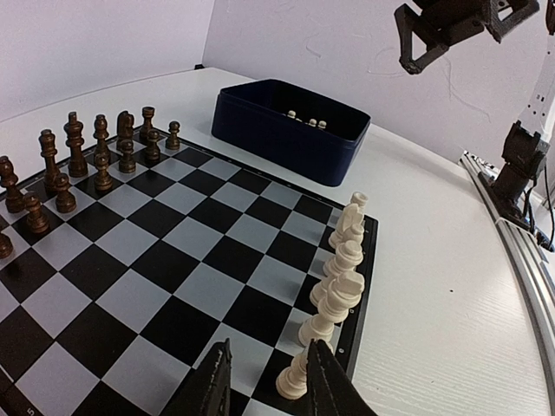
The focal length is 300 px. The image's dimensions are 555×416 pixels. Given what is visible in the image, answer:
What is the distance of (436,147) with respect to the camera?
639mm

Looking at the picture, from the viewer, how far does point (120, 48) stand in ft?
1.582

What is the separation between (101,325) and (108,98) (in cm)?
40.5

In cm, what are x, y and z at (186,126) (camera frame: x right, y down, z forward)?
(-11.3, -10.4, 38.0)

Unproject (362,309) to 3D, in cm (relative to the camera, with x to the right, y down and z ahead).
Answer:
(6.1, 7.0, 17.8)

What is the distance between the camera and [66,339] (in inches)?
4.40

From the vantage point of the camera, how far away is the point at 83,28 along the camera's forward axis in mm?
379

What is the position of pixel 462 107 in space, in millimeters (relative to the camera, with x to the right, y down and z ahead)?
(459, -227, 574)

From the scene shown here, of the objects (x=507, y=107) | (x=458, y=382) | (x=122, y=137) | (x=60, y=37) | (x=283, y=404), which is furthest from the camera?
(x=507, y=107)

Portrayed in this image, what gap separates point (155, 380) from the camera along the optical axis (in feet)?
0.369

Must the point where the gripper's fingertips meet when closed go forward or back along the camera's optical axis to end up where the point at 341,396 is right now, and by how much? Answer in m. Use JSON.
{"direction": "back", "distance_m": 0.033}

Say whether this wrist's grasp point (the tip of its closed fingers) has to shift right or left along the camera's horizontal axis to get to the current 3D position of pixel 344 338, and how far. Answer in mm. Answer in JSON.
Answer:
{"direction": "right", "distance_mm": 44}

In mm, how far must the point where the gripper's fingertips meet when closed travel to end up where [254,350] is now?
52

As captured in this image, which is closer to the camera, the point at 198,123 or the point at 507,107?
the point at 198,123

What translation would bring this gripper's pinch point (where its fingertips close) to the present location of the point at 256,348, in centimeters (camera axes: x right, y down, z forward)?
(-0.7, 2.3, 4.7)

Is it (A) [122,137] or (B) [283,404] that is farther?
(A) [122,137]

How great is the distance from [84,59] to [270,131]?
386 mm

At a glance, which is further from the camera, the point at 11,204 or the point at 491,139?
the point at 491,139

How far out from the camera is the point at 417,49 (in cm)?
56.1

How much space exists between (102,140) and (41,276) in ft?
0.459

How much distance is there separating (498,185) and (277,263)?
0.517m

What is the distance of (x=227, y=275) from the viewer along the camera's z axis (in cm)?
17.7

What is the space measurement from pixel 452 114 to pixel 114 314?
742 mm

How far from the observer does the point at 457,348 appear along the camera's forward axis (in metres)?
0.180

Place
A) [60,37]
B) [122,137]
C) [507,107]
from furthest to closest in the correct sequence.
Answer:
[507,107] → [60,37] → [122,137]

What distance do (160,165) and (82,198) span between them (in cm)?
8.2

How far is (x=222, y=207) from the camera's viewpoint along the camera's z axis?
0.756ft
